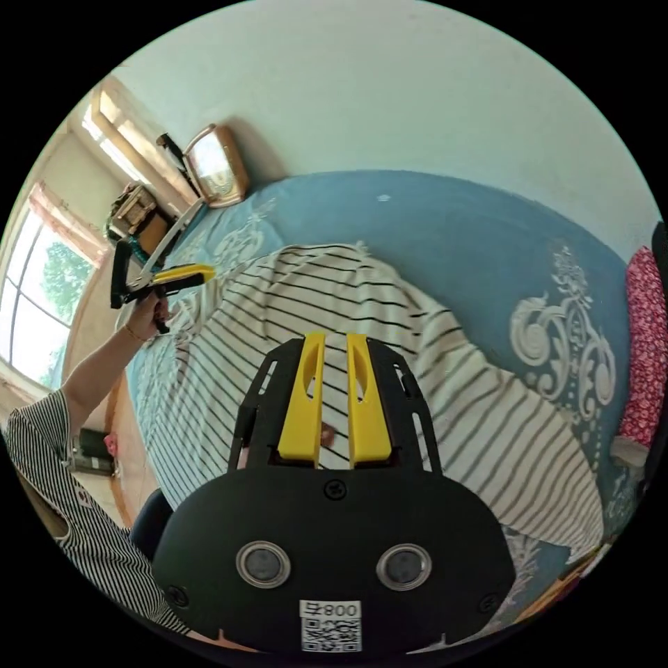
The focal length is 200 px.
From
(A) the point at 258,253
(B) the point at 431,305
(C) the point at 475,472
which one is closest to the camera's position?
(C) the point at 475,472

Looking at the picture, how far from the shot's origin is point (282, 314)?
0.33 meters

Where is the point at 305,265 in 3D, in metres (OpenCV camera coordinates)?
(-0.050, -0.136, 0.345)

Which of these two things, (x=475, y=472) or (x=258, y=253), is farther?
(x=258, y=253)

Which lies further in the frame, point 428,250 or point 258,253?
point 258,253

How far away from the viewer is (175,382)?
0.38m

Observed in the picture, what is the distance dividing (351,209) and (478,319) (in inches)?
13.12

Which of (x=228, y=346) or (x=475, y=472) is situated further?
(x=228, y=346)

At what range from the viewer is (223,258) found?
0.51 metres

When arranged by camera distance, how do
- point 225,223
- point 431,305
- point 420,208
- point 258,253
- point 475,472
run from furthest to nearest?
point 225,223 > point 258,253 > point 420,208 > point 431,305 > point 475,472

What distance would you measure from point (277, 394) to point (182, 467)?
1.462ft

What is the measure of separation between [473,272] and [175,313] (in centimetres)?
73.9

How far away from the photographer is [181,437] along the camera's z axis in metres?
0.32

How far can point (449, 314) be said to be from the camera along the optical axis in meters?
0.22

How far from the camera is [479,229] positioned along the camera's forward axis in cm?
24.9

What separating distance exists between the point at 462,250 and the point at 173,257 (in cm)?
114.3

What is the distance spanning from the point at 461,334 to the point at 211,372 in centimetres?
42.9

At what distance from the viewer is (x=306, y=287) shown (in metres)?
0.33

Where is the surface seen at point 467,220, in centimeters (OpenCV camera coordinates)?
(24.1, -21.2, 26.2)

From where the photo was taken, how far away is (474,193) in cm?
27.4

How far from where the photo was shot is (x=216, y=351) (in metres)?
0.35

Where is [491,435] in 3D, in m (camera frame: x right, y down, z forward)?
(0.177, 0.107, 0.159)

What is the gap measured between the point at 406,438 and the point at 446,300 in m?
0.23
